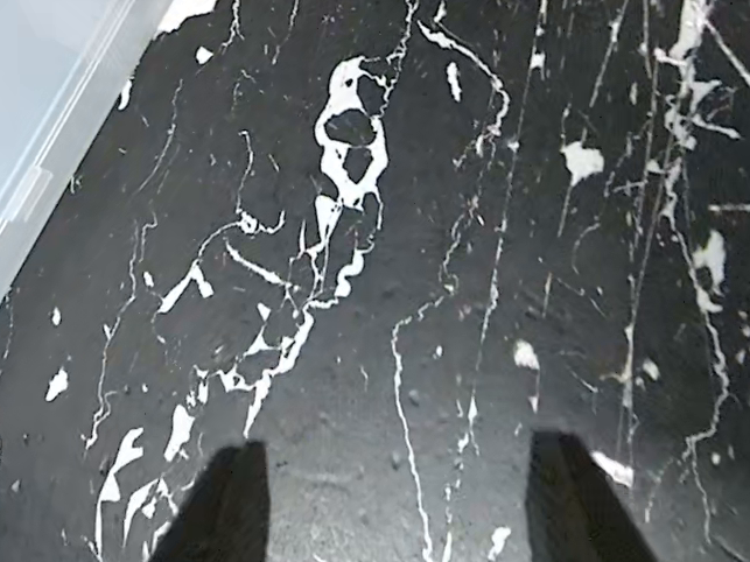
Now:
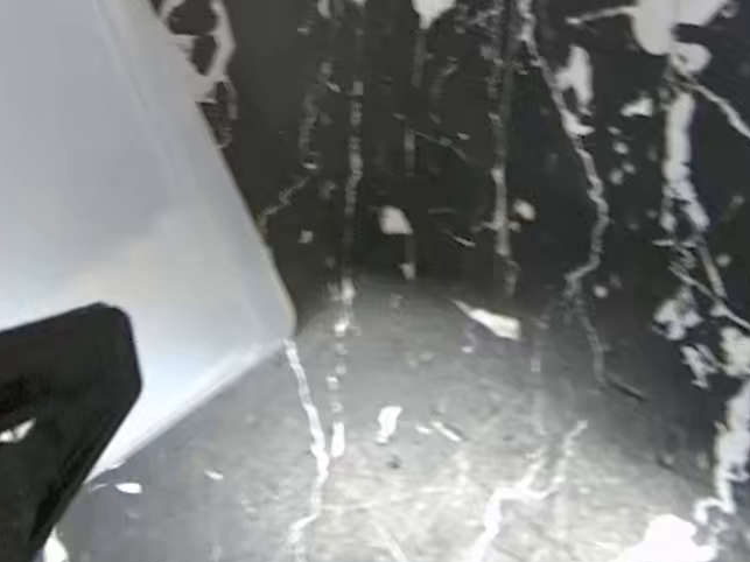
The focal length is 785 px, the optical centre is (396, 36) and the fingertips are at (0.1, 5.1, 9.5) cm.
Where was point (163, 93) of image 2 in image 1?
[311, 194]
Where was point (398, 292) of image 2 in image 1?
[521, 421]
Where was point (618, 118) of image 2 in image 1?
[748, 304]
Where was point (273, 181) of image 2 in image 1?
[411, 294]
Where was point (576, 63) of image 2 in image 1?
[713, 246]
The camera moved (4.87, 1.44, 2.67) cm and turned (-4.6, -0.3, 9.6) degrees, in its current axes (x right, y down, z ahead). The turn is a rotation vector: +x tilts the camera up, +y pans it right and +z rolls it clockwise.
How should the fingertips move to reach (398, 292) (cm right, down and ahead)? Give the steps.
In image 1: (521, 421)
Lens distortion: small
With the camera's turn undone = (521, 421) rotated by (4.6, 0.3, -9.6) degrees = (576, 321)
Shift in x = 576 - 398 = 178 px
Pixels from centre = 576 - 396 = 180 px
Depth = (focal length * move right - pixels from centre * move ahead) / shift = (785 * 4.87 - 180 * 2.67) / 178 = (3822.95 - 480.6) / 178 = 3342.35 / 178 = 18.8 cm
Right of the camera: about 0.0 cm
Down from the camera: about 5.7 cm
Offset = (right, down, depth) - fingertips = (0.0, 5.7, 18.8) - (0.1, 5.1, 9.5) = (-0.1, 0.6, 9.3) cm
Is that point where the fingertips would close? no
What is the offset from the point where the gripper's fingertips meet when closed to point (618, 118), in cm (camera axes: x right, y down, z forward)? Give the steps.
In image 1: (748, 304)
Lens distortion: small
With the camera's turn undone = (748, 304) rotated by (4.6, 0.3, -9.6) degrees = (779, 175)
Shift in x = 779 - 618 = 161 px
Pixels from centre = 779 - 396 = 383 px
Depth = (focal length * move right - pixels from centre * move ahead) / shift = (785 * 4.87 - 383 * 2.67) / 161 = (3822.95 - 1022.61) / 161 = 2800.34 / 161 = 17.4 cm
Right of the camera = (x - centre x) * depth / focal length = (618 - 396) * 17.4 / 785 = 4.9 cm
Down from the camera = (y - centre y) * depth / focal length = (118 - 36) * 17.4 / 785 = 1.8 cm
Offset = (right, down, depth) - fingertips = (4.9, 1.8, 17.4) - (0.1, 5.1, 9.5) = (4.8, -3.3, 7.9) cm
Is that point where the fingertips would close? no
